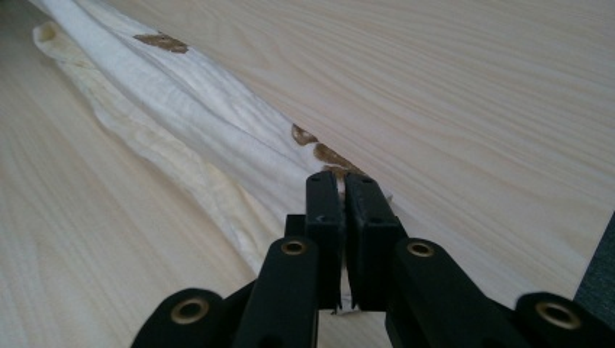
Any idea how far the cloth located at (180, 94) is from the spot at (151, 221) (cm)?
I'd say 7.0 centimeters.
i need the depth for the cloth located at (180, 94)
(Unit: cm)
Roughly 17.4 centimeters.
Where along the depth axis is the spot at (521, 183), counting from the camera (cm)?
16.4 centimeters or so.
Estimate the true distance between the spot at (271, 174) and the spot at (151, 50). (Unit: cm)
Close to 13.2 centimeters.
How far from the spot at (57, 293) is the spot at (469, 26) (cm)?
roughly 31.4 centimeters
The spot at (57, 293) — depth (cm)?
Roughly 14.4 centimeters from the viewpoint.
How much distance lies between the spot at (154, 55) and the spot at (521, 183), point to point (cm)?
Just about 22.9 centimeters.
depth of the spot at (151, 221)
(Unit: cm)
16.2 centimeters.
